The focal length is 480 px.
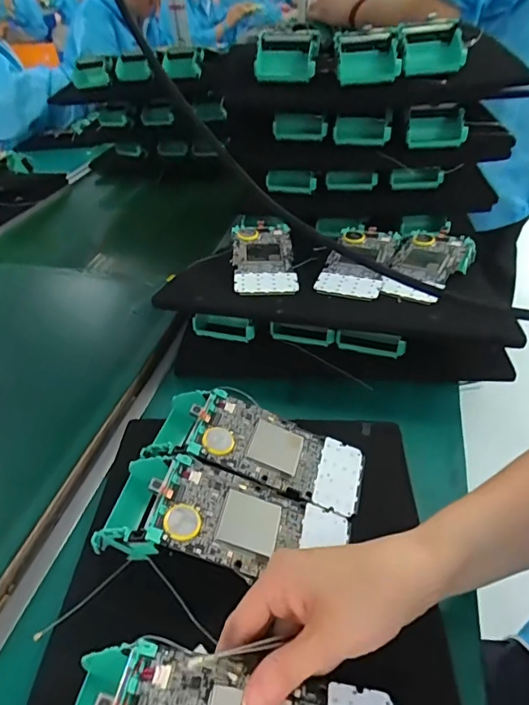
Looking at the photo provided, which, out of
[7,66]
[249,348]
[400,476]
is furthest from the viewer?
[7,66]

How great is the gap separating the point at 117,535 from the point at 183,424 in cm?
12.8

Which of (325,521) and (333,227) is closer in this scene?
(325,521)

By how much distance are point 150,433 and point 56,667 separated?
189 millimetres

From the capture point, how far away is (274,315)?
45.9 cm

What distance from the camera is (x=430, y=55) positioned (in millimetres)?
566

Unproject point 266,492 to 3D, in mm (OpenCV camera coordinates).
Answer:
(2, 104, 356)

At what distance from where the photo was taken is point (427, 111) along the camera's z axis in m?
0.592

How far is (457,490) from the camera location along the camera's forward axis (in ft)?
1.337

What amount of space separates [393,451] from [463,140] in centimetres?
41.0

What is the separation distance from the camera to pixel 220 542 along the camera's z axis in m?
0.318

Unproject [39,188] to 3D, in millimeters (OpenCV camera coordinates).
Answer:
(-488, -356, 1045)

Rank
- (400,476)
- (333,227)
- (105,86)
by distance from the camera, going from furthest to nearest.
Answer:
(105,86) > (333,227) > (400,476)

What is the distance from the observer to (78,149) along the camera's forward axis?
126.9cm

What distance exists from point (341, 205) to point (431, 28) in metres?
0.225

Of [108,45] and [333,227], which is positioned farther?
[108,45]

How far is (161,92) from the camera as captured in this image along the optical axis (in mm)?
944

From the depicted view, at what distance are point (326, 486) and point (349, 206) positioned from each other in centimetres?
44.5

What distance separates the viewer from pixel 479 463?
4.891 feet

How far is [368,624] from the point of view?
0.812 feet

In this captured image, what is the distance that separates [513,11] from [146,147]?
78.9cm

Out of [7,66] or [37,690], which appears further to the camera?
[7,66]

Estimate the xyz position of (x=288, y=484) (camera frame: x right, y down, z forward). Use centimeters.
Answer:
(1.8, 10.0, 36.4)
